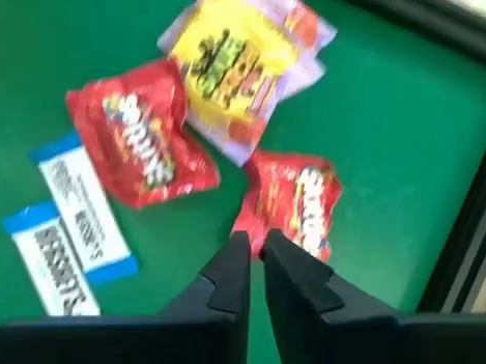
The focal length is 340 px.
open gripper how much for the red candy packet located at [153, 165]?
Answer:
0.060 meters wide.
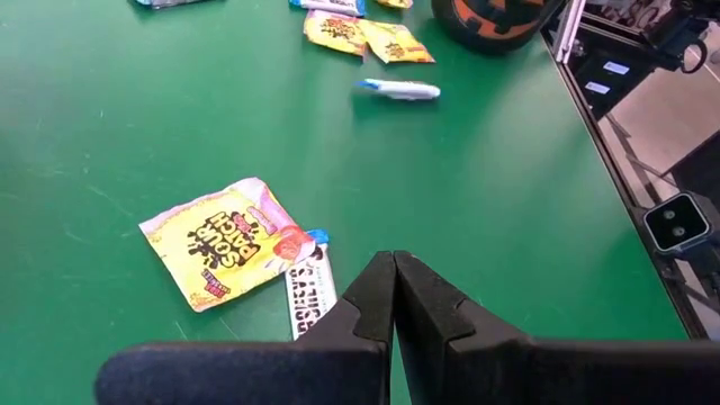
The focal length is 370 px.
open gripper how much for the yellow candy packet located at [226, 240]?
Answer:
0.076 meters wide.
